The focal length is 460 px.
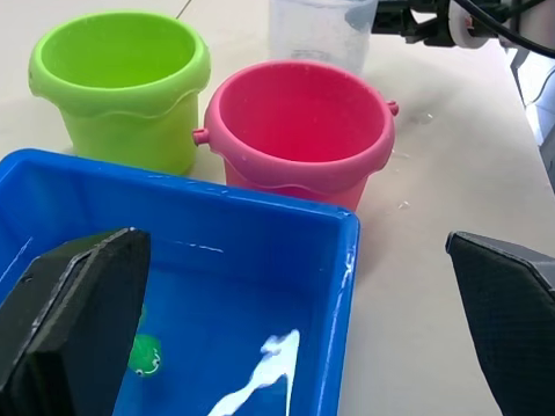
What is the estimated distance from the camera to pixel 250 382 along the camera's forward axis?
22.6 cm

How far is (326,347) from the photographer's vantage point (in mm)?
182

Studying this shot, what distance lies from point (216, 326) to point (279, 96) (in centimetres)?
15.5

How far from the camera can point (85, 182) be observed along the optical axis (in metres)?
0.241

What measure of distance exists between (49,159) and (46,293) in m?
0.197

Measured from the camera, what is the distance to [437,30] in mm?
397

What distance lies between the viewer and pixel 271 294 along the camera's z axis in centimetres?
26.3

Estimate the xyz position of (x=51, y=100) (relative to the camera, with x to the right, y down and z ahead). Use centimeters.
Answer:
(-13.3, -6.3, 27.0)

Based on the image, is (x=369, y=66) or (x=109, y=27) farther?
(x=369, y=66)

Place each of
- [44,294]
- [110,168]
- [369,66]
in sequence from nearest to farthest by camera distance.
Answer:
[44,294] → [110,168] → [369,66]

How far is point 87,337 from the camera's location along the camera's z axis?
0.064 m

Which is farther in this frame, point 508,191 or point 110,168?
point 508,191

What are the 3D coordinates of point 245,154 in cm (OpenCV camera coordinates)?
(-1.7, -2.7, 23.8)

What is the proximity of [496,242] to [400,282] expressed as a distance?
212 millimetres

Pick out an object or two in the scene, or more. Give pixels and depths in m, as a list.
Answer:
- green fish [144,354]: 0.216 m

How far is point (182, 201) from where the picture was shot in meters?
0.237

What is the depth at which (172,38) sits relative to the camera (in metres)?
0.330

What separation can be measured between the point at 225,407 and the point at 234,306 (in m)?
0.056
